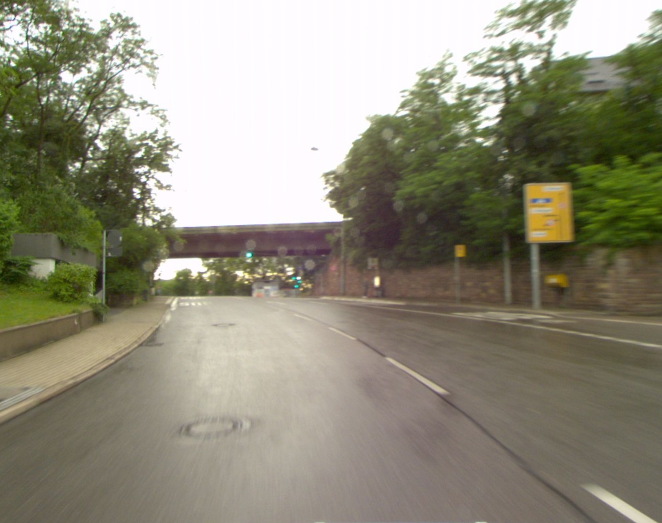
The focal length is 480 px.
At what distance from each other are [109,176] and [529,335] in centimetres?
3869

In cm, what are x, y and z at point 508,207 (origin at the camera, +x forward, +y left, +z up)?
(2721, -989, 296)

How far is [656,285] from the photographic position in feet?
64.5

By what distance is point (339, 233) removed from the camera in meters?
52.4

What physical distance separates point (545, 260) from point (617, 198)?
397cm

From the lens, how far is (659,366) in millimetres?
8095

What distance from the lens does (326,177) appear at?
41.6 meters

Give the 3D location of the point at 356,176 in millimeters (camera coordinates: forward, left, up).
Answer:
(33752, -1665, 5820)

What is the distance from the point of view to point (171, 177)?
43675 millimetres

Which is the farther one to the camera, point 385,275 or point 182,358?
point 385,275

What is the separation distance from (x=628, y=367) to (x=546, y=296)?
4.77m

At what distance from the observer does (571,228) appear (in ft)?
66.7

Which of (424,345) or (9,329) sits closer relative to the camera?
(9,329)

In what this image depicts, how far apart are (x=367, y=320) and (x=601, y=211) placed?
10.9 meters

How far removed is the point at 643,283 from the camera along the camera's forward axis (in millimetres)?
19412

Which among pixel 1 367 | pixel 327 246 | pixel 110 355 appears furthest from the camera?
pixel 327 246

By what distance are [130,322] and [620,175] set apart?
21.0 m

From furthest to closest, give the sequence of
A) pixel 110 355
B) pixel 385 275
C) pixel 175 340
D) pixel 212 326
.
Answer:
pixel 385 275 > pixel 212 326 > pixel 175 340 > pixel 110 355

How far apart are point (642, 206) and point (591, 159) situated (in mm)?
3496

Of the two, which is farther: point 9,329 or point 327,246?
point 327,246

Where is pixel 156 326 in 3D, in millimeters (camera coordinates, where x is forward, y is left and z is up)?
(16795, 6277, -2354)

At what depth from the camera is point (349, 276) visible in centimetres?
4937

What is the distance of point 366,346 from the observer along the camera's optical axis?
37.2ft
